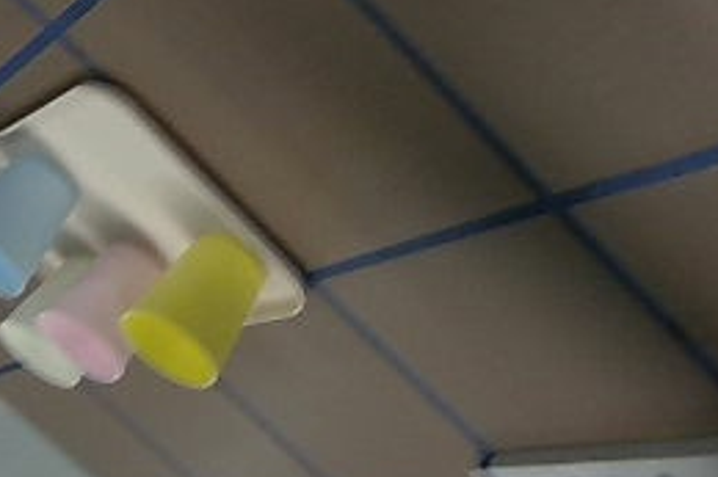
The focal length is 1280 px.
physical length of the yellow cup at x=183, y=329 - 10.7 centimetres.
the yellow cup at x=183, y=329 real width - 6.3 centimetres.
the yellow cup at x=183, y=329 observed depth - 84.2 centimetres.
